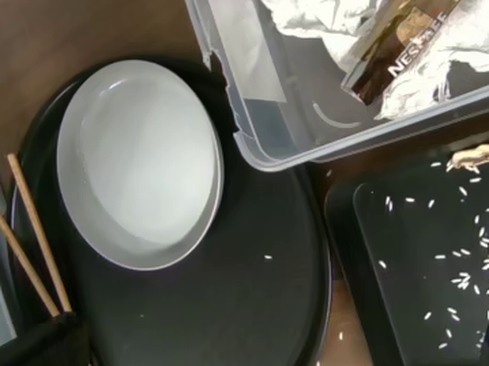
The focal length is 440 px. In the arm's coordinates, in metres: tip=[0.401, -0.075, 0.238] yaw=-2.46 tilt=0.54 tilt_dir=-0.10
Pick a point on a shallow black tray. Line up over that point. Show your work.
Shallow black tray: pixel (397, 237)
Where the gripper would land: (414, 207)
Offset right in the image: about -0.012 m
Offset up in the image: about -0.023 m
Image right, in the arm's axes = (cos(yaw), sin(yaw)) = (cos(-2.46), sin(-2.46)) = (-0.777, -0.630)
Image up, in the arm's axes = (-sin(yaw), cos(yaw)) = (0.630, -0.777)
Move = offset right * image right + offset up * image up = -0.012 * (-0.777, -0.630) + (-0.023) * (0.630, -0.777) = (-0.005, 0.025) m
Goal = tip + move = (0.401, -0.075) + (-0.005, 0.025) = (0.396, -0.050) m
Distance to move = sqrt((-0.005)^2 + 0.025^2) = 0.025 m
Lined up to begin with (within 0.02 m)? 0.025 >= 0.02, so no
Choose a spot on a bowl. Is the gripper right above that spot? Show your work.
Bowl: pixel (139, 155)
Where the gripper would land: (414, 207)
Offset right in the image: about -0.248 m
Offset up in the image: about 0.034 m
Image right, in the arm's axes = (cos(yaw), sin(yaw)) = (cos(-2.46), sin(-2.46)) = (-0.777, -0.630)
Image up, in the arm's axes = (-sin(yaw), cos(yaw)) = (0.630, -0.777)
Move = offset right * image right + offset up * image up = -0.248 * (-0.777, -0.630) + 0.034 * (0.630, -0.777) = (0.214, 0.130) m
Goal = tip + move = (0.401, -0.075) + (0.214, 0.130) = (0.615, 0.055) m
Distance to move = sqrt(0.214^2 + 0.130^2) = 0.250 m
Lined up (within 0.02 m)? 0.250 >= 0.02, so no
